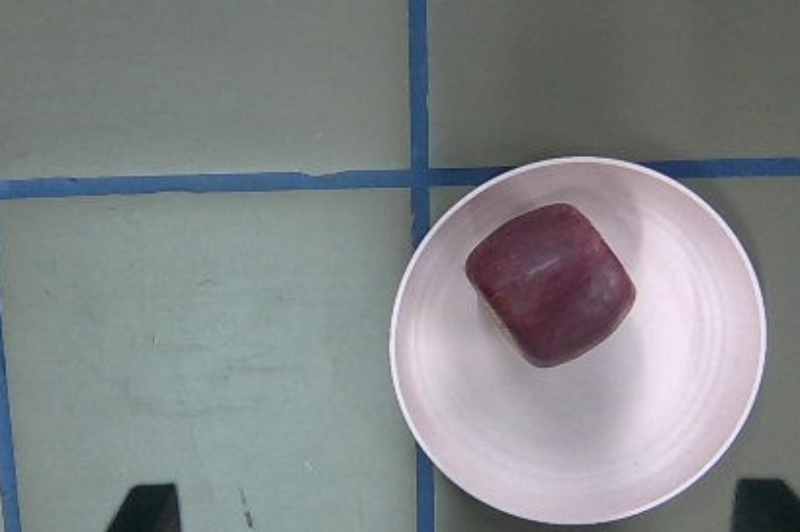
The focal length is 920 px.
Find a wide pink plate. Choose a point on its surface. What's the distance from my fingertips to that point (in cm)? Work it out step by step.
Where the fingertips would meet: at (453, 506), depth ≈ 15.9 cm
Wide pink plate: at (591, 439), depth ≈ 50.6 cm
Forward = object depth - fingertip depth = 50.6 - 15.9 = 34.7 cm
Right of the fingertips ≈ 10.1 cm
Down from the fingertips ≈ 4.7 cm
Total distance = √(forward² + right² + down²) = √(34.7² + 10.1² + 4.7²) = 36.4 cm
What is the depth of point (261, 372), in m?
0.509
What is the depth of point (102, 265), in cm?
50.1
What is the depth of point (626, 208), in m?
0.482
